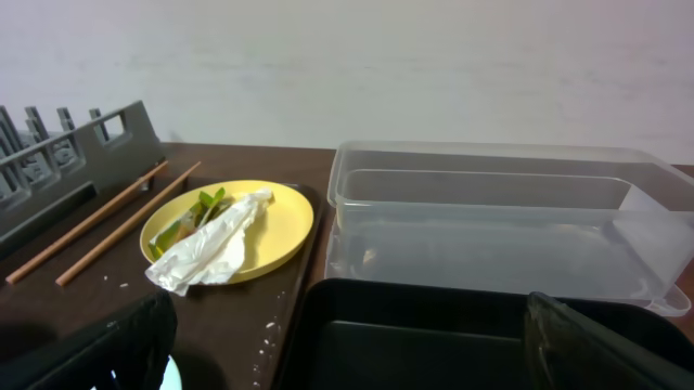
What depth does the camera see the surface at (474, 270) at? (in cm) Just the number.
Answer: 31.8
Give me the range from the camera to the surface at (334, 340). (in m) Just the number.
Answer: 0.281
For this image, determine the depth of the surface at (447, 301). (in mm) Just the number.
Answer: 277
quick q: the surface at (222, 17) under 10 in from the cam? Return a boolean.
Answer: false
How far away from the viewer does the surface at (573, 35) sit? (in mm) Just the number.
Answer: 499
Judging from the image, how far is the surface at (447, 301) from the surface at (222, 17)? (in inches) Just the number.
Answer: 20.5
